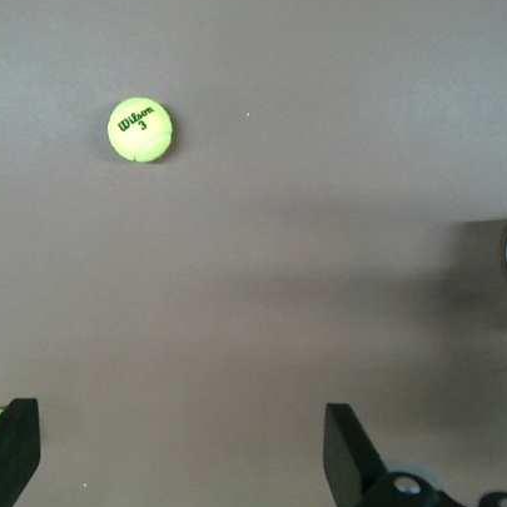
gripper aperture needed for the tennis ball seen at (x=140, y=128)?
It measures about 6.7 cm.
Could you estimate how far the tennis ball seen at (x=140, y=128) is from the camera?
That's 50.3 cm.
